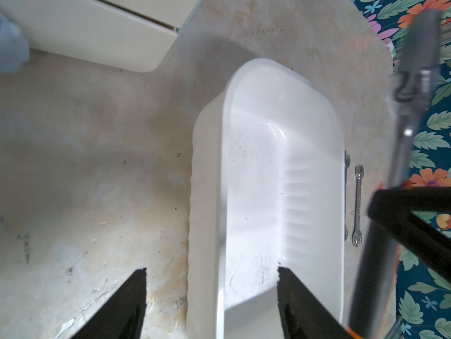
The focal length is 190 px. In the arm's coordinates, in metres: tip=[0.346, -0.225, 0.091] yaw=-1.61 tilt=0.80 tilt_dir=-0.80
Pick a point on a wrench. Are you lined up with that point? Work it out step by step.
Wrench: pixel (358, 171)
Going straight down, the gripper lands at: (164, 242)
Offset right in the picture: about 0.402 m
Offset up in the picture: about 0.069 m
Picture right, in the arm's axes = (cos(yaw), sin(yaw)) = (cos(-1.61), sin(-1.61)) = (-0.039, -0.999)
Picture up, in the arm's axes = (-sin(yaw), cos(yaw)) = (0.999, -0.039)
Move = offset right * picture right + offset up * picture up = 0.402 * (-0.039, -0.999) + 0.069 * (0.999, -0.039) = (0.053, -0.404) m
Goal = tip + move = (0.346, -0.225) + (0.053, -0.404) = (0.399, -0.629) m
Distance to move = sqrt(0.053^2 + (-0.404)^2) = 0.407 m
Lined up (within 0.02 m)? 0.407 >= 0.02, so no
